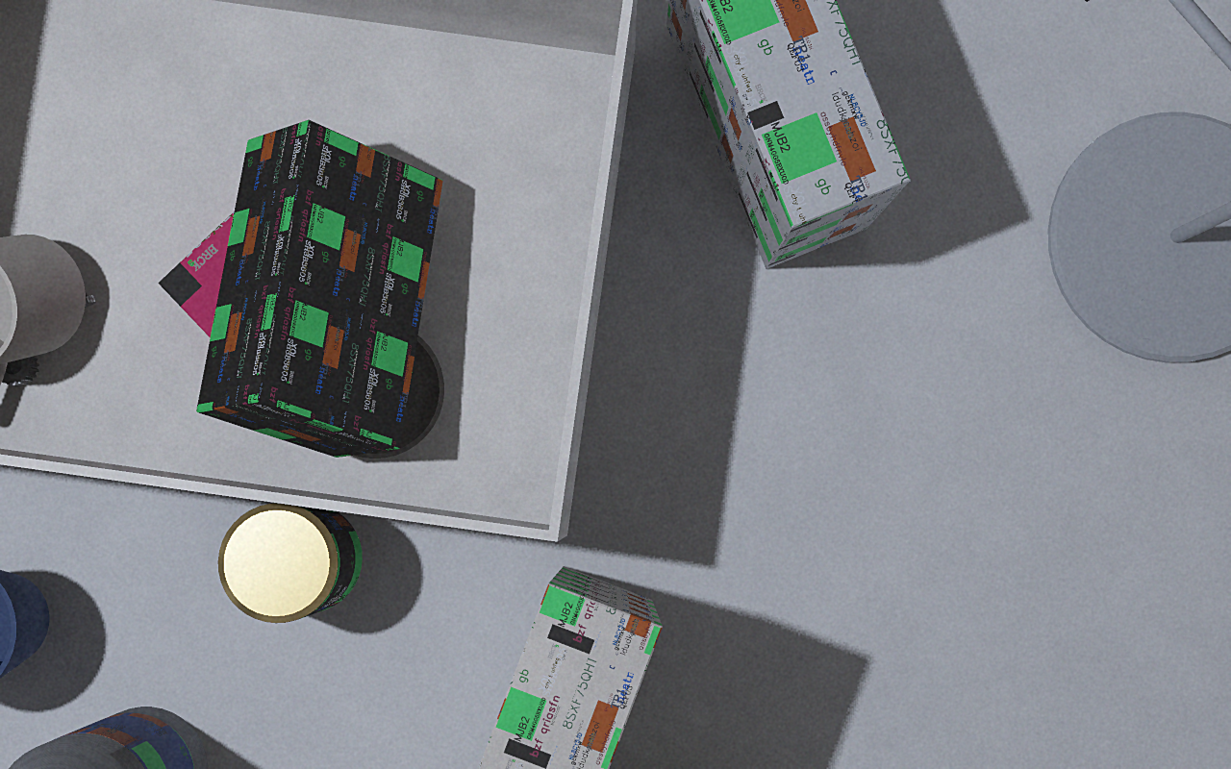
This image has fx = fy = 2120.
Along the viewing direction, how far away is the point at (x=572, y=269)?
about 1.29 m
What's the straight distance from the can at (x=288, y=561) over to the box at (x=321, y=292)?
about 0.15 m
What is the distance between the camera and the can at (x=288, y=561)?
about 1.16 m
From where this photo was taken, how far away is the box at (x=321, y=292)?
about 1.18 m
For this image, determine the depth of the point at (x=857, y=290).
about 1.30 m
